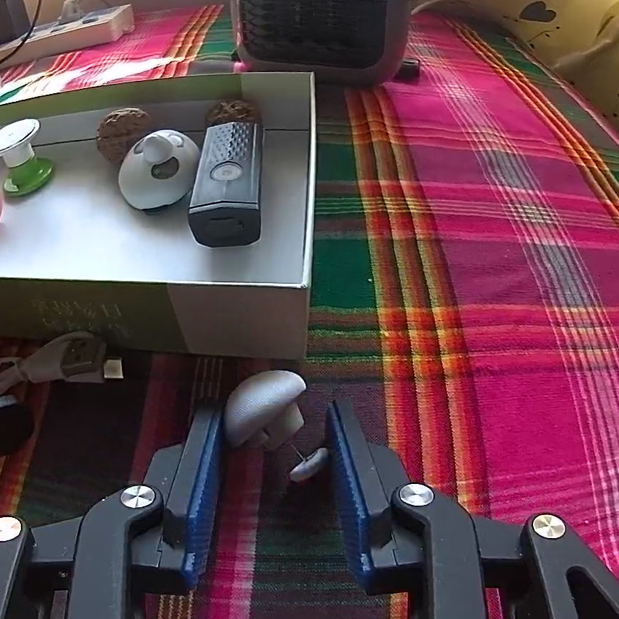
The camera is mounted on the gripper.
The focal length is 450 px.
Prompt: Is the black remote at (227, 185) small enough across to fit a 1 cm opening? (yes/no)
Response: No.

